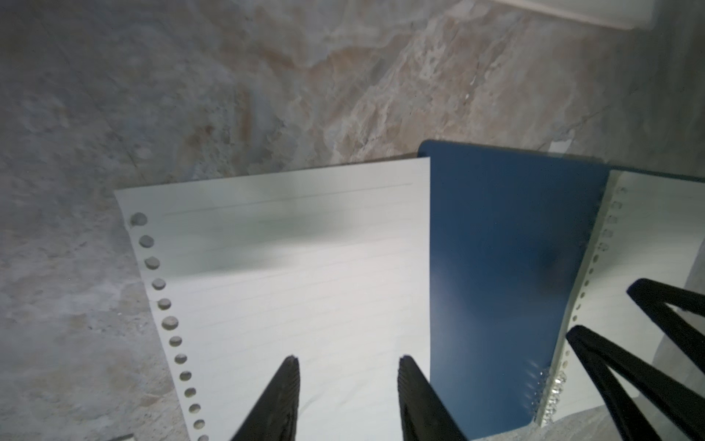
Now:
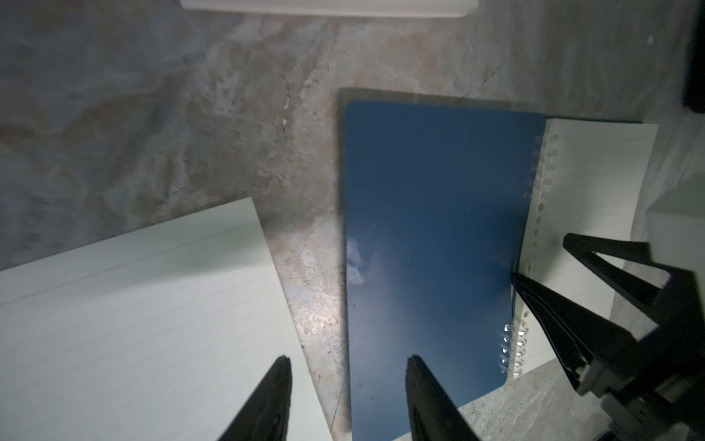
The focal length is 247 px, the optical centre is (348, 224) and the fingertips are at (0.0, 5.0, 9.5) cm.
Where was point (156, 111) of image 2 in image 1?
[379, 65]
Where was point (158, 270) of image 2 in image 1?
[342, 206]
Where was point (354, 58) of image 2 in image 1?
[533, 51]
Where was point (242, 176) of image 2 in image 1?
[423, 138]
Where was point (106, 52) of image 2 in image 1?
[360, 6]
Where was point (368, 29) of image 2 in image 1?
[551, 26]
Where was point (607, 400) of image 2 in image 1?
out of view
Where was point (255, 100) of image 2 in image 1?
[451, 72]
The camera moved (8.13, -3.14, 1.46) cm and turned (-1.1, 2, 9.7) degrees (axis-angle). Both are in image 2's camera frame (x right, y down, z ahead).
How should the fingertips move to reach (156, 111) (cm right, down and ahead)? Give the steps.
In image 1: (379, 65)
Lens distortion: small
With the camera's turn undone = (379, 65) rotated by (1.1, -2, -9.7) degrees = (343, 56)
Disparity in x = 343 - 156 = 187 px
Pixels from centre = 343 - 348 = -5 px
Depth = (focal length * move right - pixels from centre * move ahead) / disparity = (247 * 8.13 - (-5) * 1.46) / 187 = (2008.11 - (-7.3)) / 187 = 2015.41 / 187 = 10.8 cm
Right of the camera: about -8.4 cm
Down from the camera: about -4.6 cm
Offset = (right, down, depth) - fingertips = (-8.4, -4.6, 10.8) - (0.0, 5.0, 9.5) = (-8.4, -9.6, 1.3) cm
Is that point where the fingertips would close? no
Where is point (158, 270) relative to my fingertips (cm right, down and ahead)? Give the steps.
In image 1: (342, 206)
Lens distortion: small
With the camera's turn undone = (342, 206) rotated by (1.1, -2, -9.7) degrees = (330, 203)
Disparity in x = 330 - 158 = 172 px
Pixels from centre = 330 - 348 = -18 px
Depth = (focal length * move right - pixels from centre * move ahead) / disparity = (247 * 8.13 - (-18) * 1.46) / 172 = (2008.11 - (-26.28)) / 172 = 2034.39 / 172 = 11.8 cm
Right of the camera = (x - centre x) * depth / focal length = (158 - 348) * 11.8 / 247 = -9.1 cm
Down from the camera = (y - centre y) * depth / focal length = (270 - 224) * 11.8 / 247 = 2.2 cm
Offset = (right, down, depth) - fingertips = (-9.1, 2.2, 11.8) - (0.0, 5.0, 9.5) = (-9.1, -2.8, 2.3) cm
Is that point where the fingertips would close? no
